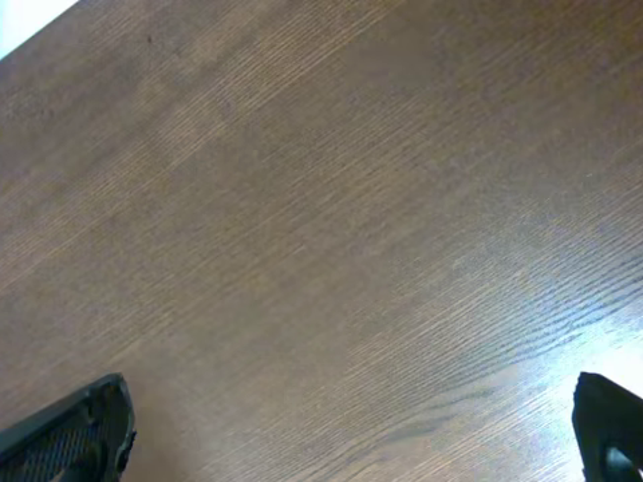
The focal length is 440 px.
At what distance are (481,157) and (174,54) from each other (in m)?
0.242

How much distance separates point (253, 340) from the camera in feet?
1.095

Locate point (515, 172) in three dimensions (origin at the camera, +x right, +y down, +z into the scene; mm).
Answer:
(140, -50, 307)

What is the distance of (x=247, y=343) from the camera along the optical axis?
1.097 feet

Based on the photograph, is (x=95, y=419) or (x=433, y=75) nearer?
(x=95, y=419)

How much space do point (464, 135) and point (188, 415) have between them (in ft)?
0.978

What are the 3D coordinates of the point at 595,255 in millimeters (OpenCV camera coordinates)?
(198, 10, 303)

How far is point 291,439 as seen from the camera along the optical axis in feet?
1.094

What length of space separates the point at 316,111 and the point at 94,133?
17.3 centimetres

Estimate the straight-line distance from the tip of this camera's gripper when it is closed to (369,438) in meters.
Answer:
0.261

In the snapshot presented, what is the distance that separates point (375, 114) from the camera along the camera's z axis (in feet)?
1.040

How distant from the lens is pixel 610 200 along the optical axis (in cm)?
30.0

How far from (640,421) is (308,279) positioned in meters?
0.268

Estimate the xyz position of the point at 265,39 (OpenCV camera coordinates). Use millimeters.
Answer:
(-41, -150, 324)

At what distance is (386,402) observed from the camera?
324mm

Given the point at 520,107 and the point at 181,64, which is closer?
the point at 520,107

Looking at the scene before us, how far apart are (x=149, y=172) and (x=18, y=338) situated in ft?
0.562

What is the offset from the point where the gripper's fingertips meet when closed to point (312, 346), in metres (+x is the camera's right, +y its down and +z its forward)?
(-0.010, 0.045, 0.234)

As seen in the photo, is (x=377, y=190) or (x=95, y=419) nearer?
(x=95, y=419)

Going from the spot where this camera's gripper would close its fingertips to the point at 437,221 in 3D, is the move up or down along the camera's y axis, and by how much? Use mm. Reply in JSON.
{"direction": "up", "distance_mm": 49}

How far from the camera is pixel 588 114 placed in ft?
0.983

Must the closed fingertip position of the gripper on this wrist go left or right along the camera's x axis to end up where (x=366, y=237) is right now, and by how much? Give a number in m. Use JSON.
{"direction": "right", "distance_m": 0.029}

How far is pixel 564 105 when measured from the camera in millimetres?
301

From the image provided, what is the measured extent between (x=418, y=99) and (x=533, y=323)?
184mm

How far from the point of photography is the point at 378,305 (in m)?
0.322
